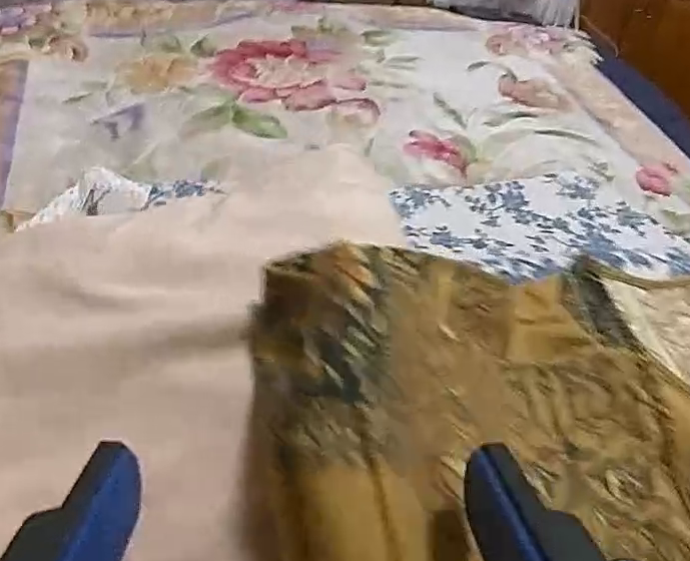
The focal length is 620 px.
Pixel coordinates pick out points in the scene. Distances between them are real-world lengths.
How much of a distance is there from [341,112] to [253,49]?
0.867 feet

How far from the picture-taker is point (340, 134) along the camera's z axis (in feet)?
2.81

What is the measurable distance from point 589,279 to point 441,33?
110.4cm

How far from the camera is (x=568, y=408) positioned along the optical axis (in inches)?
7.70

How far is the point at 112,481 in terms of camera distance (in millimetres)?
97

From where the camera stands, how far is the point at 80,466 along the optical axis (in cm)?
12.9

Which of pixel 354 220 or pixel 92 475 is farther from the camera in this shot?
pixel 354 220

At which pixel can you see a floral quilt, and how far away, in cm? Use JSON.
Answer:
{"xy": [271, 80], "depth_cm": 95.9}

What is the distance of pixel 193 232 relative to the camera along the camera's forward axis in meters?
0.18

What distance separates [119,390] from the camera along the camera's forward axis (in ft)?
0.46

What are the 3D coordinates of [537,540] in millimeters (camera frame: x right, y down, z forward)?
(29, 38, 82)

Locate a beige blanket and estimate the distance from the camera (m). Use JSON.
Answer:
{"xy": [81, 351], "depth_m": 0.147}

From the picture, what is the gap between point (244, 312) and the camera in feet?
0.51

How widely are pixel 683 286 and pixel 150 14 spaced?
1125 millimetres

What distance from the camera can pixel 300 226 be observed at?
0.18 meters

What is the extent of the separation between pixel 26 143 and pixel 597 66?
3.842 feet

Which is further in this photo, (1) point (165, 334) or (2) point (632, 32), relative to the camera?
(2) point (632, 32)

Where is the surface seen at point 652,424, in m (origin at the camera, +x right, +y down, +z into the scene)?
(0.112, 0.051, 0.199)

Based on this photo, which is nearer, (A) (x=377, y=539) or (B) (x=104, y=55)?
(A) (x=377, y=539)
